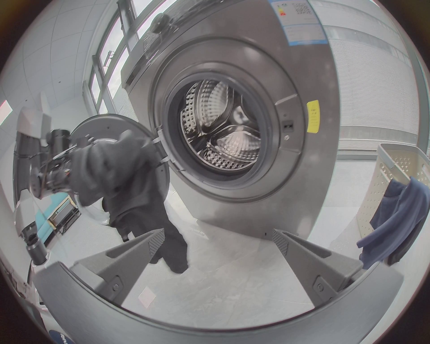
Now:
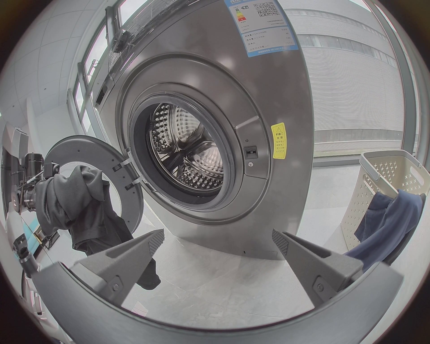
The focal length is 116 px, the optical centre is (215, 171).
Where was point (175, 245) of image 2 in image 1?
[195, 227]
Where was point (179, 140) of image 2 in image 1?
[203, 124]
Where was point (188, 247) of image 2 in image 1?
[207, 229]
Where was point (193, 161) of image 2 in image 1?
[216, 146]
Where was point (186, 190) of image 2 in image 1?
[214, 170]
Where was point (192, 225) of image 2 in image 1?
[216, 206]
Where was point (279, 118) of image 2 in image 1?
[314, 96]
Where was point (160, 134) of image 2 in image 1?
[186, 117]
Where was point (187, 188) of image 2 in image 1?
[214, 168]
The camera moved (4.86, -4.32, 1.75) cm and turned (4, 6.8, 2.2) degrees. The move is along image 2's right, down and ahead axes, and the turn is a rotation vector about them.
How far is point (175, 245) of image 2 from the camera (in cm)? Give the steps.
In image 1: (195, 227)
Lens distortion: too large to triangulate
Depth ~ 56.8 cm
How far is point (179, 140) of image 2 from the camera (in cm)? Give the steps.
In image 1: (203, 124)
Lens distortion: small
With the camera's turn undone = (203, 124) rotated by (-4, -6.8, -2.2) degrees = (188, 133)
Disparity in x = 188 - 179 = 9 px, too small to triangulate
Depth ~ 60.9 cm
